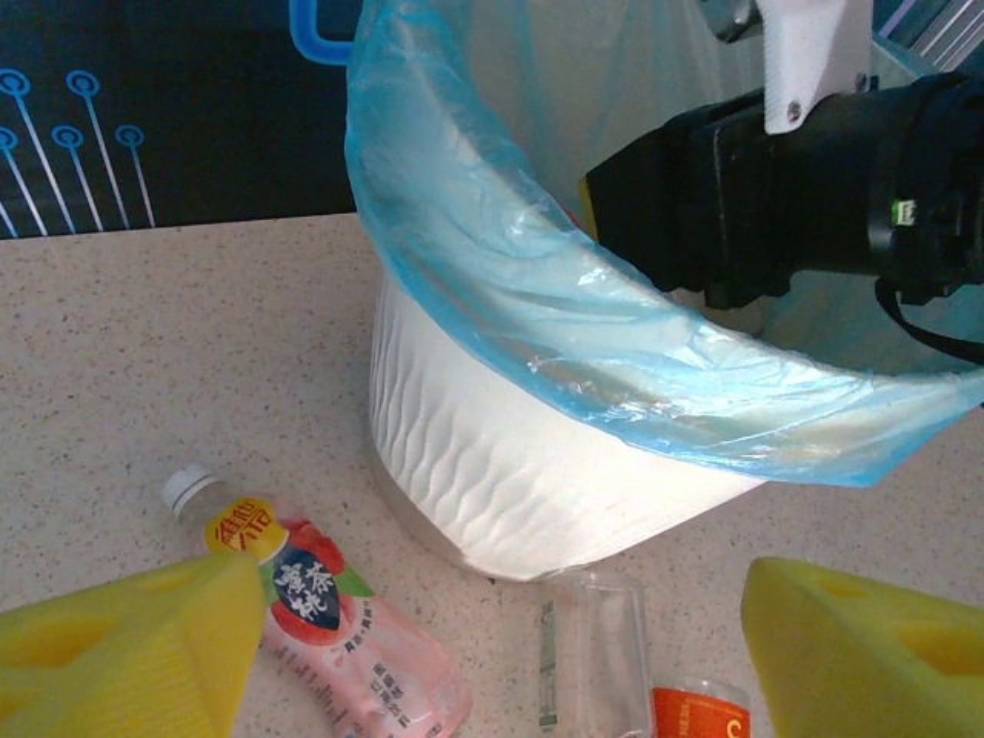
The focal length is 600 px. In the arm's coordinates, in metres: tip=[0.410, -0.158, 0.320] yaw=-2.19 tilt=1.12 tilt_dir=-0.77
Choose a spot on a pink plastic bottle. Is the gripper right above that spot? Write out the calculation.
Pink plastic bottle: pixel (385, 680)
Going straight down, the gripper lands at: (350, 726)
Gap right in the image ≈ 0.013 m
Gap up in the image ≈ 0.019 m
Image right, in the arm's axes = (cos(yaw), sin(yaw)) = (cos(-2.19), sin(-2.19)) = (-0.580, -0.814)
Image up, in the arm's axes = (-sin(yaw), cos(yaw)) = (0.814, -0.580)
Move = gap right × image right + gap up × image up = 0.013 × (-0.580, -0.814) + 0.019 × (0.814, -0.580) = (0.008, -0.022) m
Goal = tip + move = (0.410, -0.158) + (0.008, -0.022) = (0.418, -0.180) m
Length of the move = √(0.008² + (-0.022)²) = 0.023 m
Lined up (within 0.02 m)? 0.023 ≥ 0.02, so no
